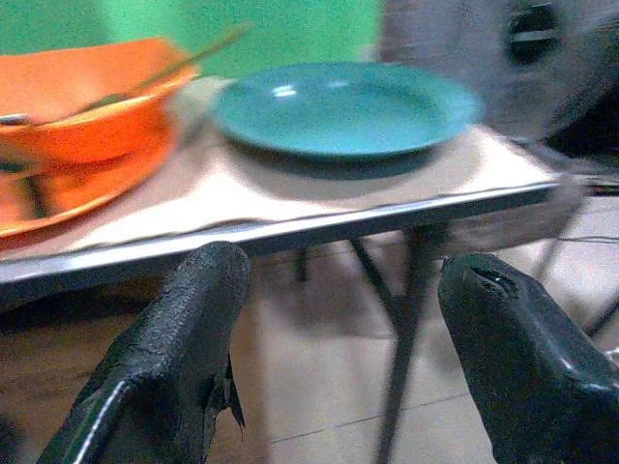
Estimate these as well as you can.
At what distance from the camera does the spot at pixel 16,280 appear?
about 23.6 cm

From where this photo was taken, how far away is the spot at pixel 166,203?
about 29.6 cm

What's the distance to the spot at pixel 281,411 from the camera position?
about 83.9 cm

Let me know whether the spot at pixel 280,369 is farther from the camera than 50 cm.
yes

